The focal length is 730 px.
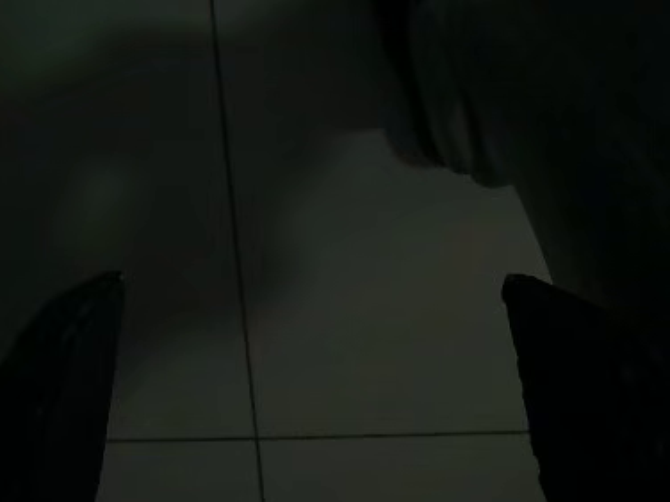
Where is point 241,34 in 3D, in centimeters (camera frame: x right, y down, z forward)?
(-7.2, -16.7, 54.8)

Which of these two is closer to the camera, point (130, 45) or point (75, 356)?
point (75, 356)

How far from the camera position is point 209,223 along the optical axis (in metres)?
0.62

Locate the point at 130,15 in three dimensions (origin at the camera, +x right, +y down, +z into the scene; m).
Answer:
(-0.157, -0.182, 0.540)

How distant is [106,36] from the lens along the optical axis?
1.793ft

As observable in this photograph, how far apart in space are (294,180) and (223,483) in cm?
32.9

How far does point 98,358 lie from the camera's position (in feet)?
0.30

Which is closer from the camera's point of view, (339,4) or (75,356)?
(75,356)

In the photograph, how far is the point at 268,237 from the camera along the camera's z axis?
2.043 feet

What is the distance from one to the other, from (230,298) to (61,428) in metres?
0.57

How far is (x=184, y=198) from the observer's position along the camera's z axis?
605mm

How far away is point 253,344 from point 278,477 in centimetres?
15.3

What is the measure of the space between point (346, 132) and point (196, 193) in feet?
0.44

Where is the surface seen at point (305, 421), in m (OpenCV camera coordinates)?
(-0.029, 0.163, 0.707)

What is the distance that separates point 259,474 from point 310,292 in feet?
0.69

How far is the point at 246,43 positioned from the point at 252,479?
0.43 m

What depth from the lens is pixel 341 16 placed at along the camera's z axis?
1.787 ft

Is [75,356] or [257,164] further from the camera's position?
[257,164]

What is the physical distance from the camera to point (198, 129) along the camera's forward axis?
1.902ft

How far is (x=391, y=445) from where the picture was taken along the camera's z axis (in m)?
0.72

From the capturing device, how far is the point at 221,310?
0.65 m
